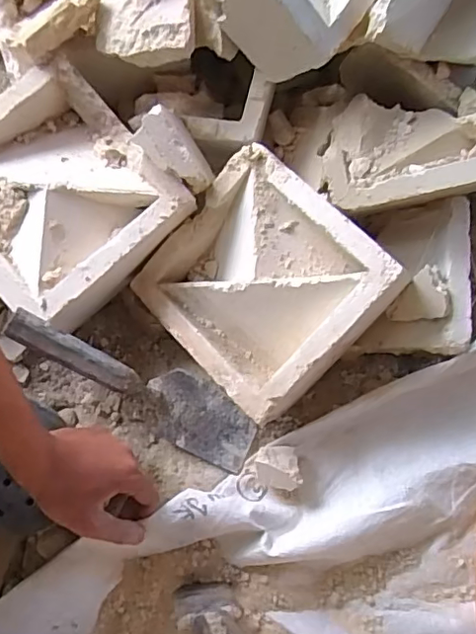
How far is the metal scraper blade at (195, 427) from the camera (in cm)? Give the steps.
Edge pixels: (146, 388), (252, 443)
Actual span ≈ 12.4 cm
Span in pixels = √((252 - 146)² + (443 - 388)²) = 119 px
Focal length ≈ 550 px
Distance = focal length × actual span / span in pixels = 550 × 12.4 / 119 = 57.3 cm
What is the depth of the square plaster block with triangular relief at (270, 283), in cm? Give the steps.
Edge pixels: (189, 218), (343, 355)
Actual span ≈ 20.8 cm
Span in pixels = √((343 - 189)² + (355 - 218)²) = 206 px
Distance = focal length × actual span / span in pixels = 550 × 20.8 / 206 = 55.5 cm
